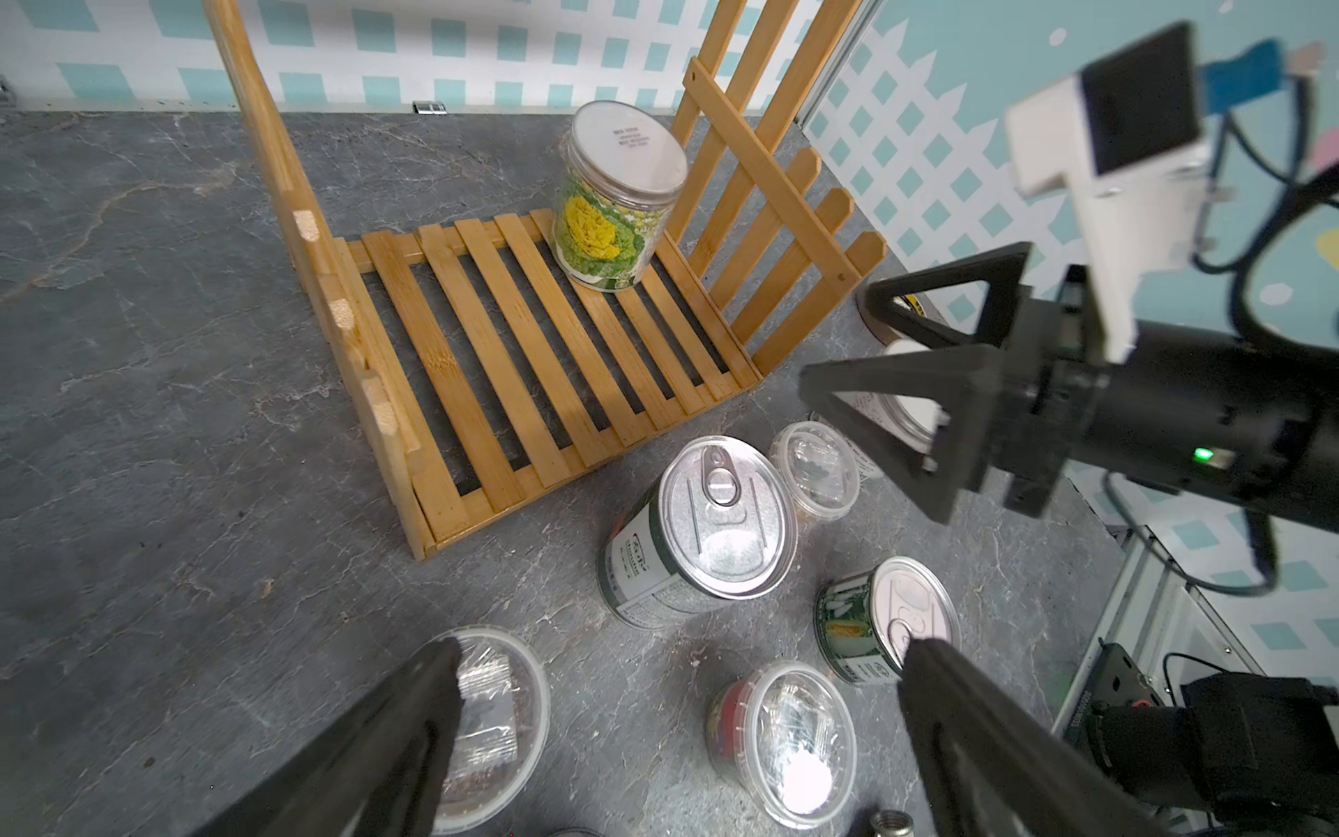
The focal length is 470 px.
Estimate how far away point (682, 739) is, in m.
0.280
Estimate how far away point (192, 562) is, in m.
0.231
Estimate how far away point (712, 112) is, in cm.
36.1
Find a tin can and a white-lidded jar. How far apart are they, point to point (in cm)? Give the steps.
Tin can: pixel (881, 608), depth ≈ 30.6 cm
White-lidded jar: pixel (625, 164), depth ≈ 31.0 cm
Difference across the image ≈ 32.1 cm
Depth difference = 31.0 − 30.6 = 0.4 cm
Total distance = √(difference across the image² + depth difference²) = √(32.1² + 0.4²) = 32.1 cm
